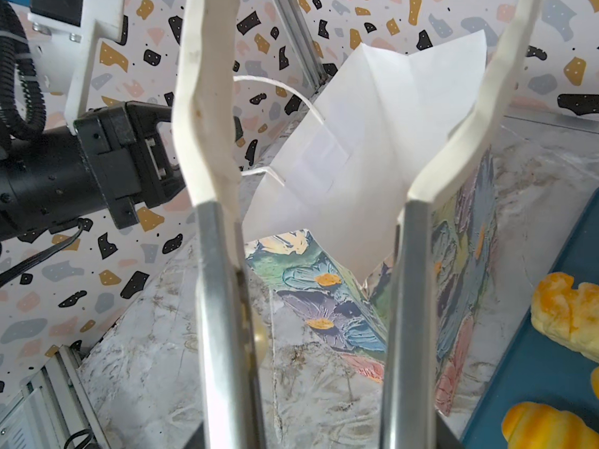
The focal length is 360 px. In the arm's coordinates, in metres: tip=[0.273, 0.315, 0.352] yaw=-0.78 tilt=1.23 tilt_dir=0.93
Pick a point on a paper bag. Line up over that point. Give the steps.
Paper bag: at (372, 142)
Spot straight below the gripper: (318, 420)
Offset right in the picture ≈ 0.008 m
Offset up in the picture ≈ 0.253 m
Picture right, in the arm's axes = (cos(yaw), sin(yaw)) = (cos(-0.78), sin(-0.78)) = (0.711, -0.703)
Picture up, in the arm's axes = (-sin(yaw), cos(yaw)) = (0.703, 0.711)
Move = offset right * picture right + offset up * picture up = 0.008 * (0.711, -0.703) + 0.253 * (0.703, 0.711) = (0.184, 0.174) m
Target = tip + move = (0.273, 0.315) + (0.184, 0.174) = (0.457, 0.489) m
Distance to move = sqrt(0.184^2 + 0.174^2) = 0.253 m
Lined up to begin with (within 0.02 m)? 0.253 >= 0.02, so no
